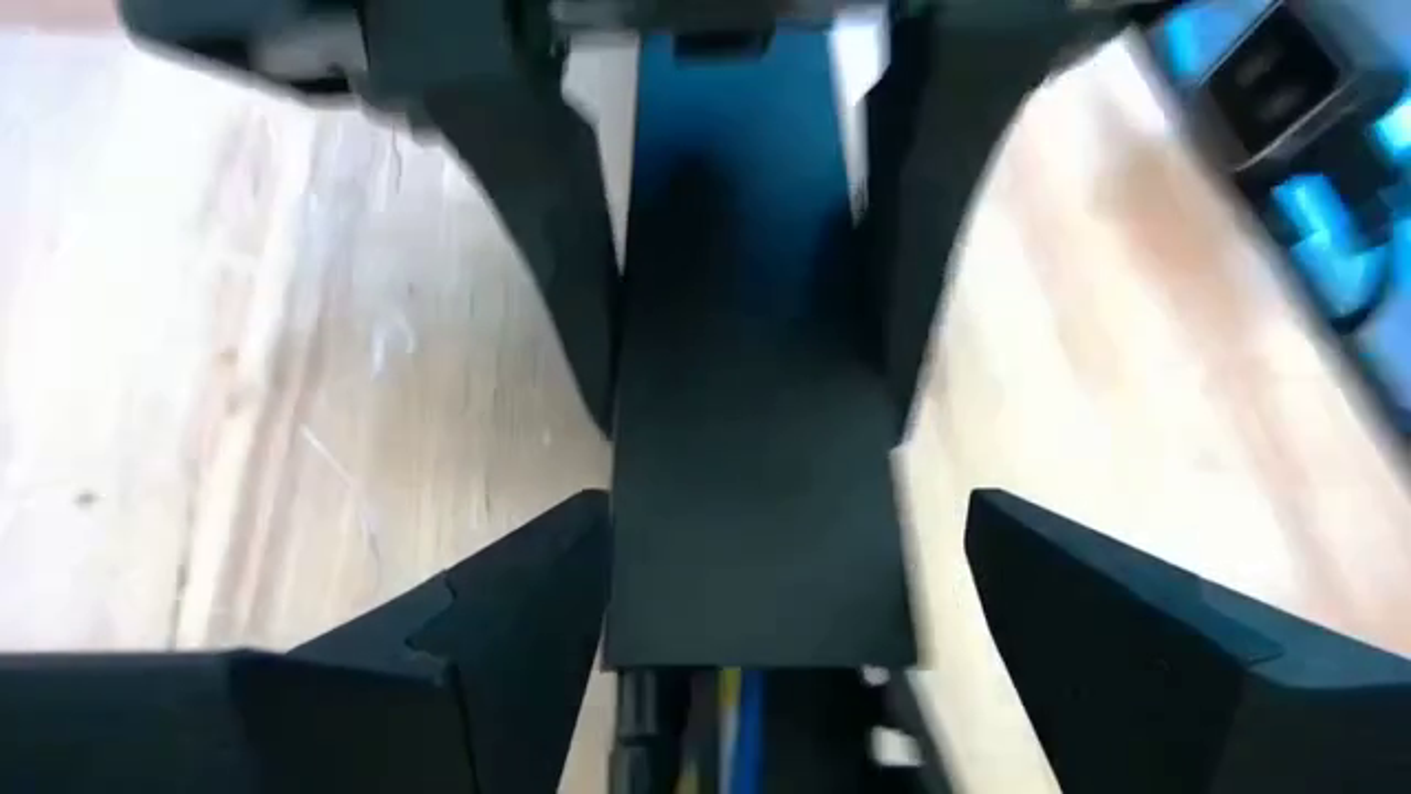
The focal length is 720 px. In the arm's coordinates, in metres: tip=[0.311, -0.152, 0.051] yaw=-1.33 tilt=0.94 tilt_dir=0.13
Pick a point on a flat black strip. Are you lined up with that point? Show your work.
Flat black strip: pixel (748, 442)
Where the gripper would land, going straight down: (768, 547)
Offset right in the image ≈ -0.003 m
Offset up in the image ≈ 0.019 m
Image right, in the arm's axes = (cos(yaw), sin(yaw)) = (cos(-1.33), sin(-1.33)) = (0.238, -0.971)
Image up, in the arm's axes = (-sin(yaw), cos(yaw)) = (0.971, 0.238)
Move = offset right × image right + offset up × image up = -0.003 × (0.238, -0.971) + 0.019 × (0.971, 0.238) = (0.018, 0.007) m
New position = tip + move = (0.311, -0.152) + (0.018, 0.007) = (0.329, -0.145) m
Length of the move = √(0.018² + 0.007²) = 0.019 m
Lined up (within 0.02 m)? 0.019 < 0.02, so yes
